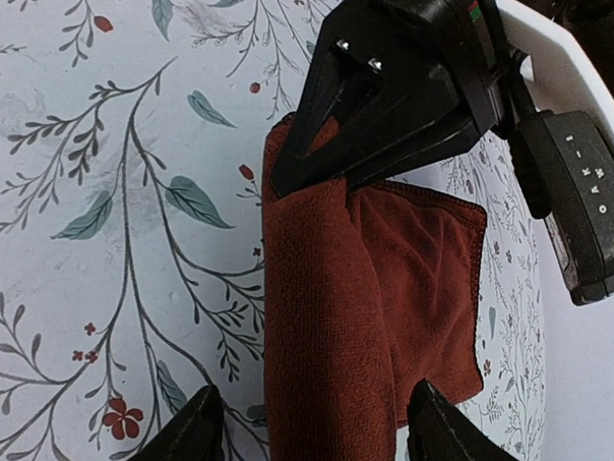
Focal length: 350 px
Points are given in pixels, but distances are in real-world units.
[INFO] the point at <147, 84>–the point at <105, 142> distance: 35 mm.
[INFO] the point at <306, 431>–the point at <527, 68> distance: 147 mm.
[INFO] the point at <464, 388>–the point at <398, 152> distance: 192 mm.
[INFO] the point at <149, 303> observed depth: 115 mm.
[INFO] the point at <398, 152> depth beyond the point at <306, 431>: 30 mm.
